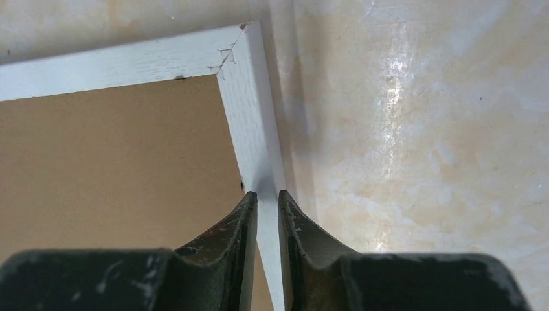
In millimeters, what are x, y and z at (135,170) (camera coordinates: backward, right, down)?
(-182, -91, 9)

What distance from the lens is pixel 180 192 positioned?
0.608 feet

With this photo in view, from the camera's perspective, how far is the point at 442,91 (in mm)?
133

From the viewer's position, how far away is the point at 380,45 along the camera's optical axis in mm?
127

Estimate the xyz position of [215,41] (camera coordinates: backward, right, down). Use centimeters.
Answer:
(-11.5, -2.5, -4.8)

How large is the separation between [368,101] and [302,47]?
0.138 feet

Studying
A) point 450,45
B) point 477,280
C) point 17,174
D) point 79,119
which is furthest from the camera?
point 17,174

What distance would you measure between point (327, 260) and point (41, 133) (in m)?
0.20

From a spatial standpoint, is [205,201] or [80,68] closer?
[80,68]

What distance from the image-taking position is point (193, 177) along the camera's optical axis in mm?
177

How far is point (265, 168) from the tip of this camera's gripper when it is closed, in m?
0.01

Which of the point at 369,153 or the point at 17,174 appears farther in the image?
the point at 17,174

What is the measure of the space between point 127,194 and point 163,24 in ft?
0.38

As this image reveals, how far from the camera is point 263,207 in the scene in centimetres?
15.8

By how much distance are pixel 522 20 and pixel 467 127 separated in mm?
48

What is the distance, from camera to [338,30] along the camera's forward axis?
0.418 ft

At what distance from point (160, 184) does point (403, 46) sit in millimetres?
162

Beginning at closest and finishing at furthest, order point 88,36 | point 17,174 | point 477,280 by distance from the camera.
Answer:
1. point 477,280
2. point 88,36
3. point 17,174

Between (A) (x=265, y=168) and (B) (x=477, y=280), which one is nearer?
(B) (x=477, y=280)

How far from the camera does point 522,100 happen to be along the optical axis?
5.08 inches

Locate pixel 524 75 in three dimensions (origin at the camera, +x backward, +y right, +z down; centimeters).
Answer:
(-12.4, 11.2, -3.7)

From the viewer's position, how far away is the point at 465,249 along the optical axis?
176mm

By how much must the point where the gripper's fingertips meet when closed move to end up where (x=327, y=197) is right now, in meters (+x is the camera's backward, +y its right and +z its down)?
(-0.026, 0.037, 0.004)

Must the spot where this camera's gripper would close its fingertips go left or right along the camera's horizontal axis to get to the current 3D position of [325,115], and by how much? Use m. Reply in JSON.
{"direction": "right", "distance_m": 0.031}

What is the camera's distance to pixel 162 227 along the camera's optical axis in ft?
0.67

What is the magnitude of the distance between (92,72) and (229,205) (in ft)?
0.35

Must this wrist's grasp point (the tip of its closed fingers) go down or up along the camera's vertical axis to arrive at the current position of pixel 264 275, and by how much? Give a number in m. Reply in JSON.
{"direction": "down", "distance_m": 0.066}
